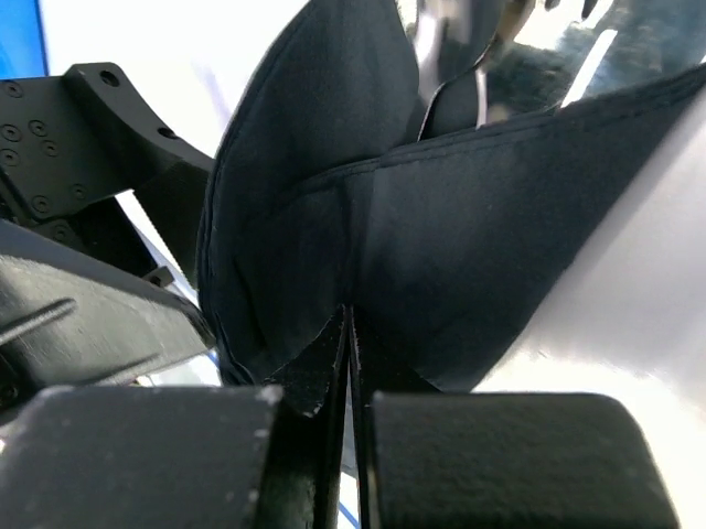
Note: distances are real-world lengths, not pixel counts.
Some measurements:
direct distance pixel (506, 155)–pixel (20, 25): 0.433 m.
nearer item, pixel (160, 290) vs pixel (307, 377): Pixel (307, 377).
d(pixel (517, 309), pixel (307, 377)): 0.059 m.
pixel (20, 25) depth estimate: 0.351 m.
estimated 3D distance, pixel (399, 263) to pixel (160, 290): 0.066 m.
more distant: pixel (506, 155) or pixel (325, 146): Pixel (325, 146).
